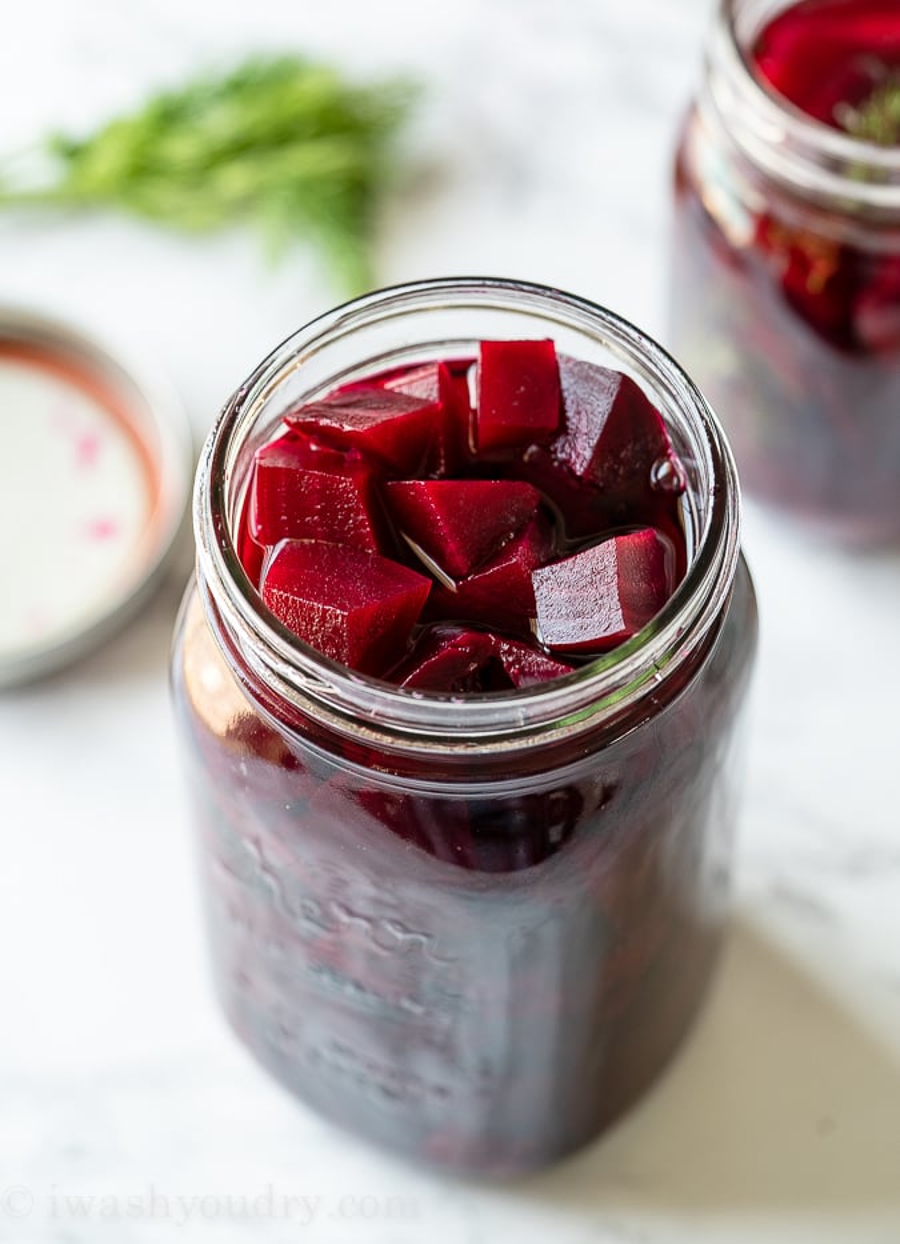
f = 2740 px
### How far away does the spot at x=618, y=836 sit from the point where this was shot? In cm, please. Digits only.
44.2

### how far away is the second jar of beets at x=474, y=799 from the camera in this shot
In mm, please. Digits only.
426

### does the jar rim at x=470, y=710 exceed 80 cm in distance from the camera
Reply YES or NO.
NO

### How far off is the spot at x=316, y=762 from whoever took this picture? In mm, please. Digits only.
434

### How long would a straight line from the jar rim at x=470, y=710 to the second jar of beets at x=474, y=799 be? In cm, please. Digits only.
2.4

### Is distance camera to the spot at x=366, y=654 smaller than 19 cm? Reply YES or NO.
NO

